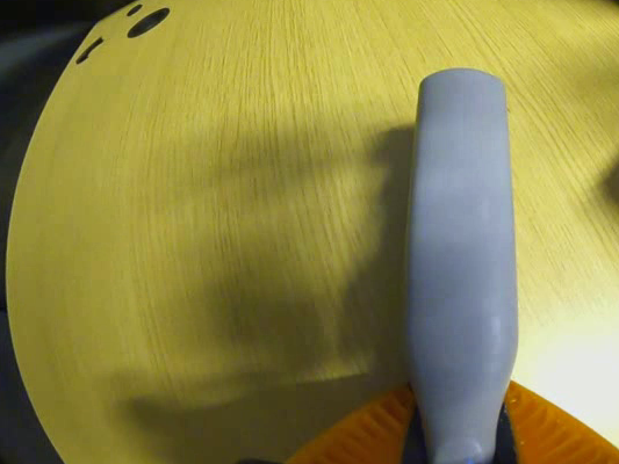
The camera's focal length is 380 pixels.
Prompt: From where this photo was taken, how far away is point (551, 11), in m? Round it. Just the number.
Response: 0.18

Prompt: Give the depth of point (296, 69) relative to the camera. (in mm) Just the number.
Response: 212

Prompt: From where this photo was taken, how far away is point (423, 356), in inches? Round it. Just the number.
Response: 4

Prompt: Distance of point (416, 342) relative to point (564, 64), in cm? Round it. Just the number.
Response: 21

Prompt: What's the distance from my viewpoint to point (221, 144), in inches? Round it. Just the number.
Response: 8

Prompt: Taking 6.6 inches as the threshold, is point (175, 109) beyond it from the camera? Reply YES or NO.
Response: YES

